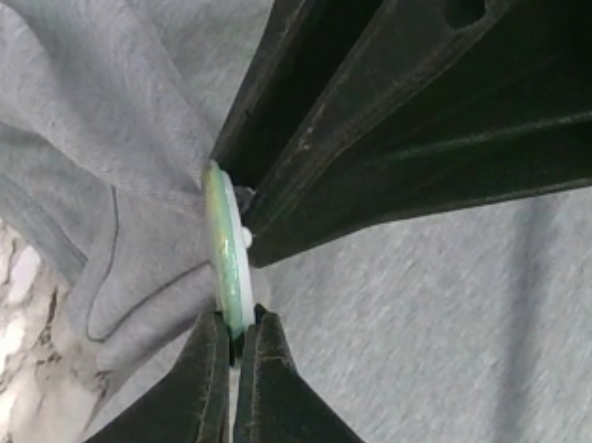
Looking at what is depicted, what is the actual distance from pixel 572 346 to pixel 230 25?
0.21 meters

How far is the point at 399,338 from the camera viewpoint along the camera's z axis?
31.3 cm

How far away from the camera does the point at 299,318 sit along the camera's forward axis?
0.979 feet

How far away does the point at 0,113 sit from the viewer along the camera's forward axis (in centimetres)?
24.6

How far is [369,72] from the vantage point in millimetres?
120

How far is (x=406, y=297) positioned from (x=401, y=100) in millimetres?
205

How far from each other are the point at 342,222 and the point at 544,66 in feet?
0.16

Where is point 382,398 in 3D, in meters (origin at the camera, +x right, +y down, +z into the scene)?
(0.036, 0.075, 0.310)

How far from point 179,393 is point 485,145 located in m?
0.09

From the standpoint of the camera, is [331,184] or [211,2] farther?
[211,2]

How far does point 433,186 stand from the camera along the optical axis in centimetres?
15.5

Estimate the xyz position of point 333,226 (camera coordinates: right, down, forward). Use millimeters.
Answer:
(8, 1, 157)

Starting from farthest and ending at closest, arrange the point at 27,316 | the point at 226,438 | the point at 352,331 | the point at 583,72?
the point at 352,331
the point at 27,316
the point at 583,72
the point at 226,438

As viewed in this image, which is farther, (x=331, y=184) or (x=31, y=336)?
(x=31, y=336)

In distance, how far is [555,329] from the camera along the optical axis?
13.37 inches

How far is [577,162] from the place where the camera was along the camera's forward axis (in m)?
0.15

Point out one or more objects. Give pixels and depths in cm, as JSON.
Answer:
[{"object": "brooch", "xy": [224, 256], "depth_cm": 13.6}]

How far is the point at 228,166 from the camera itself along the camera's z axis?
0.16 m
